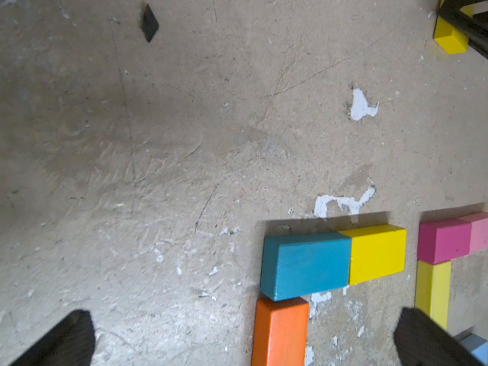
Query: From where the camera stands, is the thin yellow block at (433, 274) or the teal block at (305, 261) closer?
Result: the teal block
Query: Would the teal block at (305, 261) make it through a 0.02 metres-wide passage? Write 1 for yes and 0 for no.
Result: 0
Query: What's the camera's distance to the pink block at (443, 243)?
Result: 0.266 metres
